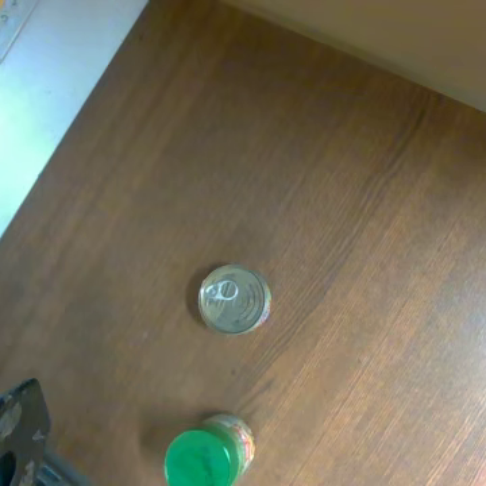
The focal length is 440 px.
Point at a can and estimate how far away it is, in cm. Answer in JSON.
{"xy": [234, 297], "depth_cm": 47.5}
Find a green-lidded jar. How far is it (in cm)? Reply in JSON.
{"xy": [209, 452], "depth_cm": 39.9}
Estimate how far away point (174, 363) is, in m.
0.51
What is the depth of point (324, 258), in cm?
49.3
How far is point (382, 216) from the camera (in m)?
0.49
